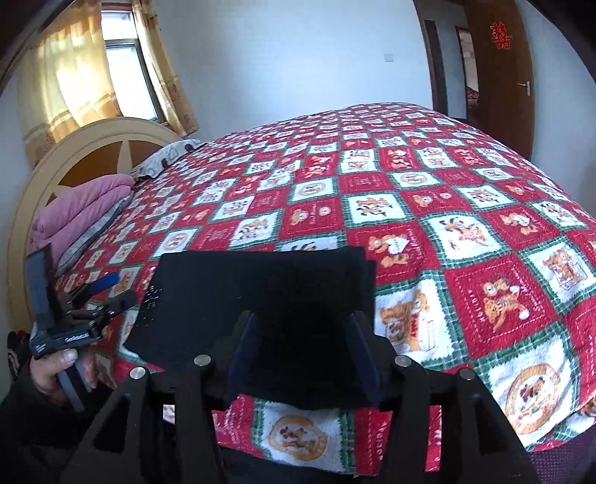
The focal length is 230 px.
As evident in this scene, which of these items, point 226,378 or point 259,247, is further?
point 259,247

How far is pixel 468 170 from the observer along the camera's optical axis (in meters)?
0.351

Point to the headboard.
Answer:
(93, 149)

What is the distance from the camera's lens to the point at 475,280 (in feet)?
0.542

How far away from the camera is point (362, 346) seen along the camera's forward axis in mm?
85

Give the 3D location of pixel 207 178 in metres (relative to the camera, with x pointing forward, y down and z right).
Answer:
(0.656, -0.246, -0.295)

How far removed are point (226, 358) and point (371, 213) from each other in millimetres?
275

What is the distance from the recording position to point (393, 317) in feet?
0.591

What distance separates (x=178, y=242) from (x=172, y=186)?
1.568ft

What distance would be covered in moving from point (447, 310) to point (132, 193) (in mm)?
1167

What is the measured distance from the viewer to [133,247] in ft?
1.426

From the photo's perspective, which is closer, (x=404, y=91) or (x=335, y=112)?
(x=335, y=112)

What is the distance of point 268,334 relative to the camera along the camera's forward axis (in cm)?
19.6

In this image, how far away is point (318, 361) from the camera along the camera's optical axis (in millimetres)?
170

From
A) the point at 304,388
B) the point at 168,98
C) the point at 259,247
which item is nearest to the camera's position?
the point at 304,388

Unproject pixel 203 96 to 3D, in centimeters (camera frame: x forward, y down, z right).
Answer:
(186.8, -171.6, -104.7)

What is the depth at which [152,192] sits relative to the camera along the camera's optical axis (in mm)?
762

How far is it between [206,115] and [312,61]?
1267mm
